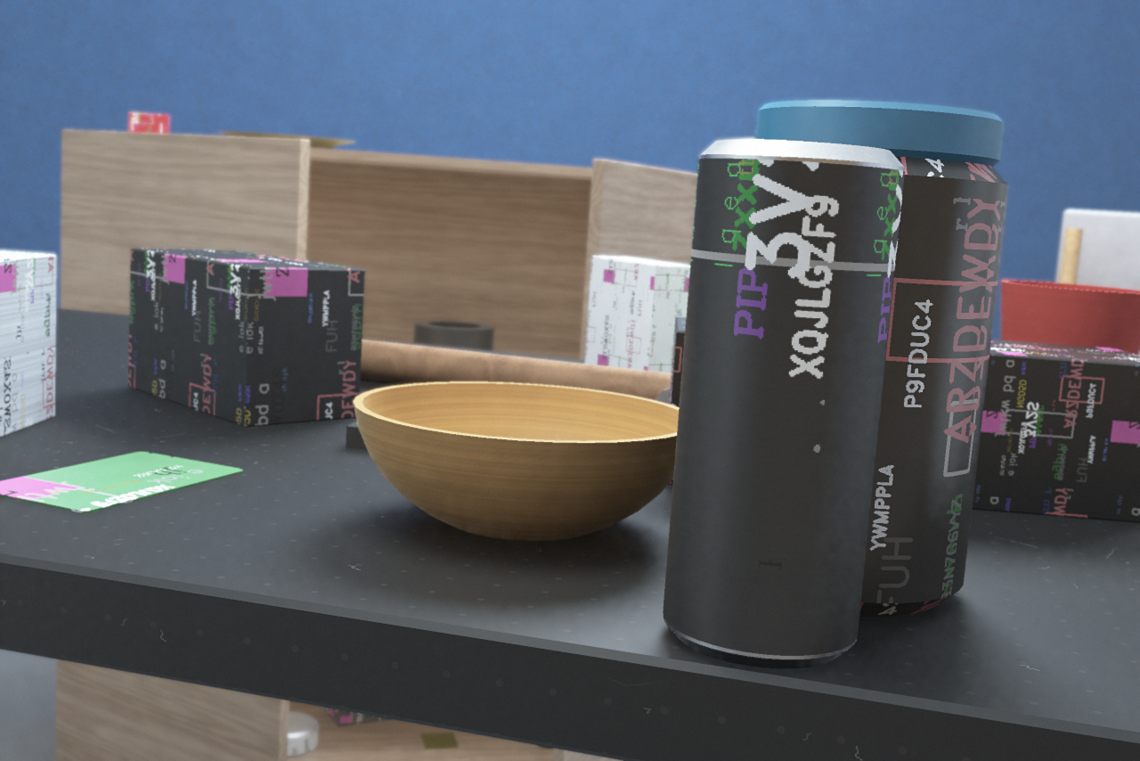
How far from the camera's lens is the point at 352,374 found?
63.7cm

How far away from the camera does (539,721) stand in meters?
0.34

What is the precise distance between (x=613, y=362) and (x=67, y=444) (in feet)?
1.23

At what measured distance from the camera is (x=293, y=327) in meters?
0.61

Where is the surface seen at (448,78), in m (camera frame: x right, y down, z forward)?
(-0.312, -0.775, 3.253)

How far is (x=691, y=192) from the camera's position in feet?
5.39

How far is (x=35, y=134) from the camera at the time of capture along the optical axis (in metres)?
3.10

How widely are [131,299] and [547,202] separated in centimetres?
130.9

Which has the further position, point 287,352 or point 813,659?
point 287,352

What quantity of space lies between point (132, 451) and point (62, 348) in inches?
12.85

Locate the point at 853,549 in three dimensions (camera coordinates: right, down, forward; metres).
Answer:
(0.073, 0.044, 0.328)

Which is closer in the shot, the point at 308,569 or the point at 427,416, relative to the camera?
the point at 308,569

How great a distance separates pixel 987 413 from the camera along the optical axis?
0.52 meters

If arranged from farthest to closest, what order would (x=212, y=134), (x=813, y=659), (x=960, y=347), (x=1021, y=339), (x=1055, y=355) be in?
(x=212, y=134)
(x=1021, y=339)
(x=1055, y=355)
(x=960, y=347)
(x=813, y=659)

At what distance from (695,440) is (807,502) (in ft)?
0.11

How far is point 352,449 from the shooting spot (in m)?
0.57

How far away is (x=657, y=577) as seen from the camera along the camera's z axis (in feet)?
1.31
